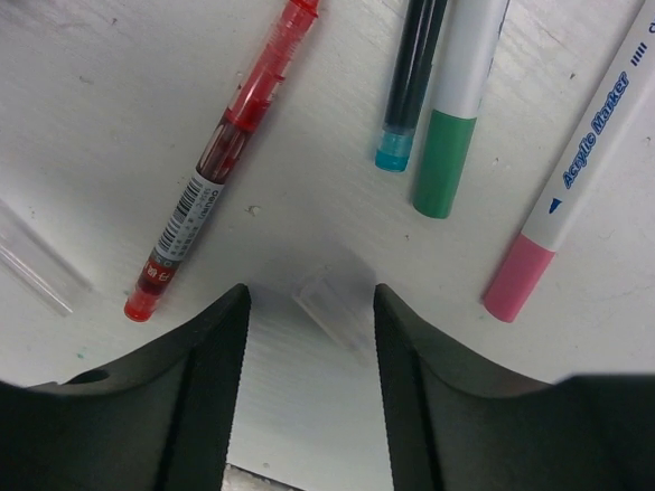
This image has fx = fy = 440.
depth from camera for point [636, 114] 117 millimetres
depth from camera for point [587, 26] 117 millimetres
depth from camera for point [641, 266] 154 millimetres
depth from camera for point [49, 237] 139 millimetres
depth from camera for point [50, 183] 131 millimetres
